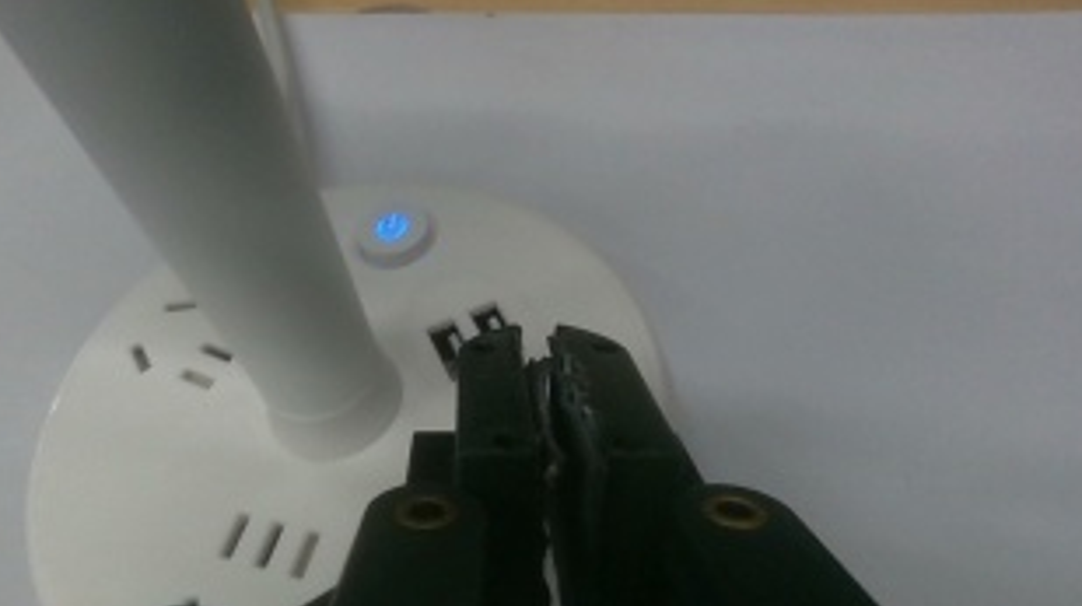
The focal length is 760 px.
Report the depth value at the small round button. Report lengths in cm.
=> 15.4
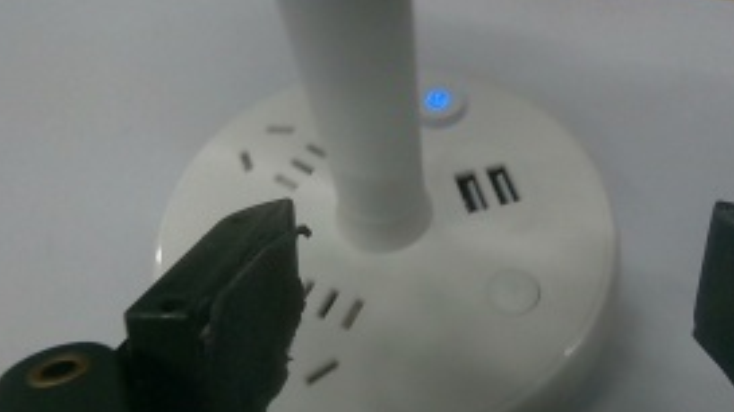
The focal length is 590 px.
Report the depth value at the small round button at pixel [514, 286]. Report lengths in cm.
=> 13.4
